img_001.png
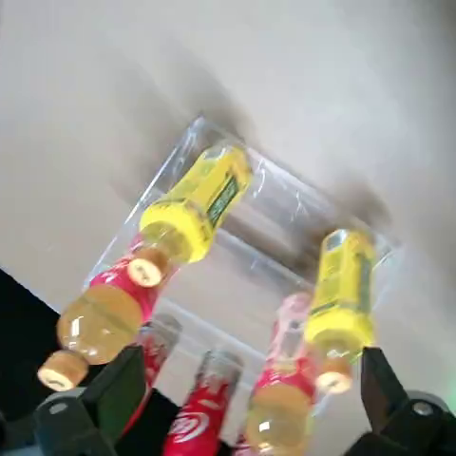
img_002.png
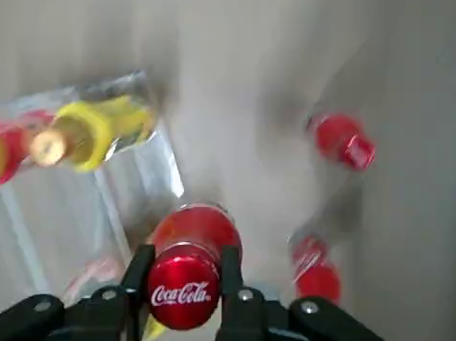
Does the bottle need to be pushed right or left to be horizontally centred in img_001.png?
left
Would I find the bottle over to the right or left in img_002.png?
left
